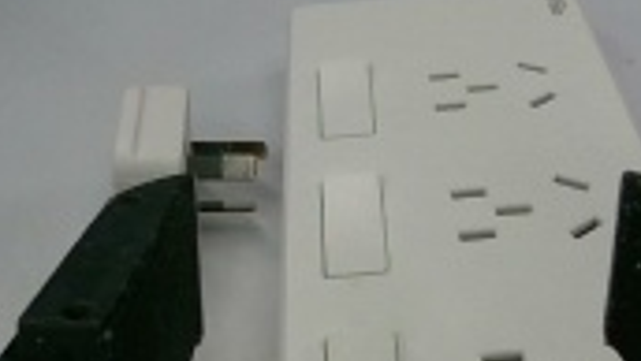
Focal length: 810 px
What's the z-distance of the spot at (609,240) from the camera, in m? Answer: 0.168
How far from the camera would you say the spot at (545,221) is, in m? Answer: 0.173
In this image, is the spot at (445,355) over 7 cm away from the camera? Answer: yep
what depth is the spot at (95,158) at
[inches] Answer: 9.6
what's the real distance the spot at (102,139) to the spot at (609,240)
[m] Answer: 0.152
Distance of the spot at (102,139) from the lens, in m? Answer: 0.248
